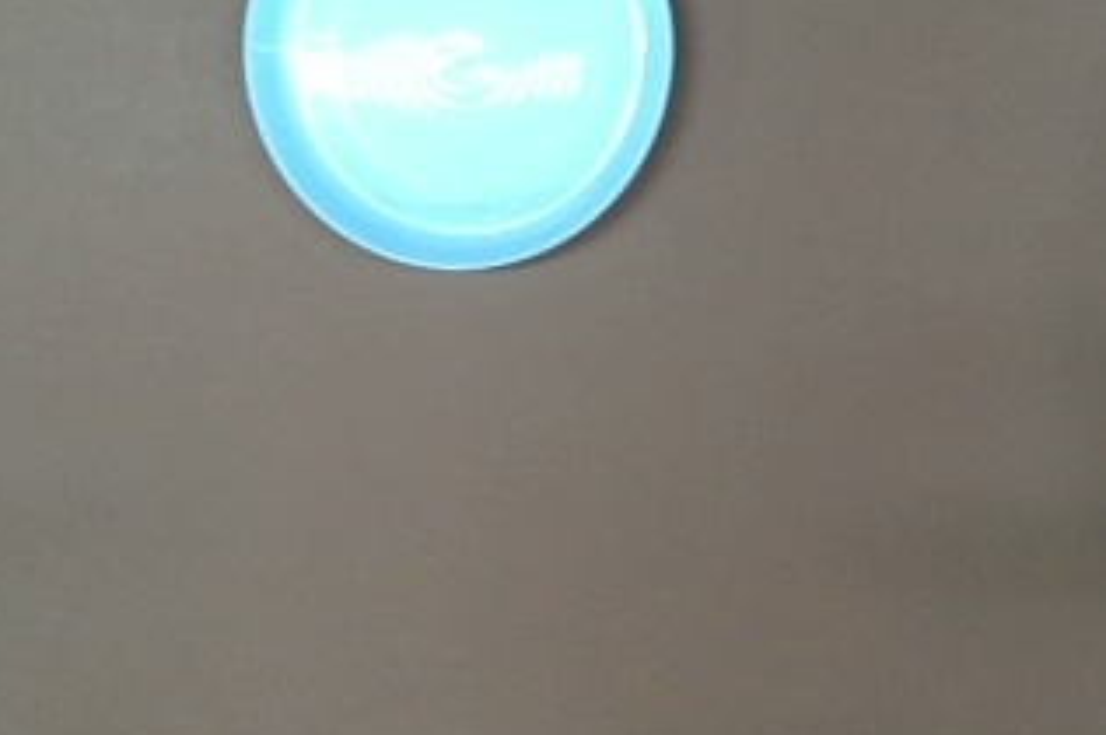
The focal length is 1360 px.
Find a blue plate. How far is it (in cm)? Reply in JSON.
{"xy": [460, 15], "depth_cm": 58.4}
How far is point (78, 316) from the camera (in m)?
0.628
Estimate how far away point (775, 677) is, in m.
0.610
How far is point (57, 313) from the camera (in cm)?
62.9
